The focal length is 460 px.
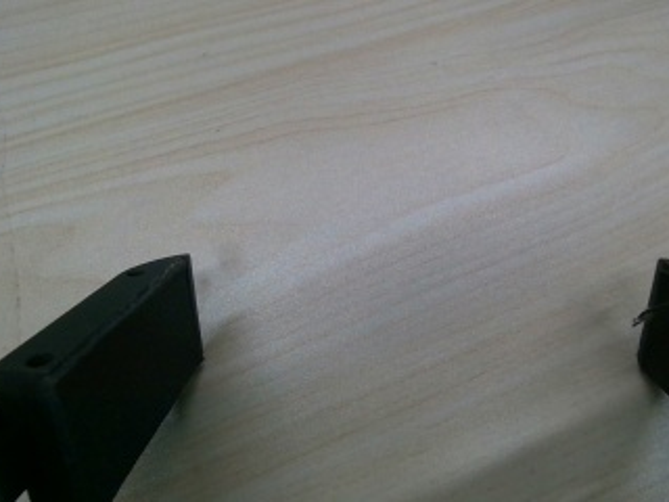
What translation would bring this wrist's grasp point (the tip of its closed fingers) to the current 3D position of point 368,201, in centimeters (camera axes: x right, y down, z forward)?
(-1.2, -2.0, 0.5)

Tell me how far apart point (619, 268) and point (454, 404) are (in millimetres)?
53

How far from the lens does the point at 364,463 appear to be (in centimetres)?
9.3

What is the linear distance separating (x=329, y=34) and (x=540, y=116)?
2.73 inches

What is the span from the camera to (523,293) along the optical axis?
10.3 cm

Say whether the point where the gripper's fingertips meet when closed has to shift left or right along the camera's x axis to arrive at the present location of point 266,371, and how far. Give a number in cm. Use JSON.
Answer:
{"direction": "left", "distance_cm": 3.6}

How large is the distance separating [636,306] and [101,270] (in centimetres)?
12.8

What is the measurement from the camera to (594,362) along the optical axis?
9.6 centimetres

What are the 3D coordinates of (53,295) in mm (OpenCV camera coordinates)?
(-66, 11, 114)

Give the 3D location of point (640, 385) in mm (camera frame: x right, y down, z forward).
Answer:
(67, 30, 93)

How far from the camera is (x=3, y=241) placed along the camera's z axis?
12.2 cm

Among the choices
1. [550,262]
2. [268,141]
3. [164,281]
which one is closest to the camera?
[164,281]

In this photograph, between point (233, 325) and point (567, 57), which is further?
point (567, 57)

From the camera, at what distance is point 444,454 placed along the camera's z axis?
0.092 metres

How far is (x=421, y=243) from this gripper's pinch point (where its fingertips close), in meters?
0.009

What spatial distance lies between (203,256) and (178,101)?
0.167 feet

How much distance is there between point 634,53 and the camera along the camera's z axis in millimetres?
129

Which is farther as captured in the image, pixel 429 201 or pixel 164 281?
pixel 429 201

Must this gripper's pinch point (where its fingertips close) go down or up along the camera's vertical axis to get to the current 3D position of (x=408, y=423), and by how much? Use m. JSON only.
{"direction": "down", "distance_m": 0.029}

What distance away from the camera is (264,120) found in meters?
0.130

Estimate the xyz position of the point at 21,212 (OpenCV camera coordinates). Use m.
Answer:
(-0.080, -0.010, 0.125)

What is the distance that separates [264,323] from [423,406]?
0.040m

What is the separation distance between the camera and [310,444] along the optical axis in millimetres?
95

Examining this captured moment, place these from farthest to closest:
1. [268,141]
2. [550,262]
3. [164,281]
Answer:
[268,141]
[550,262]
[164,281]

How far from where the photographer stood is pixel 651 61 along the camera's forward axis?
12.8cm

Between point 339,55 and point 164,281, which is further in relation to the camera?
point 339,55
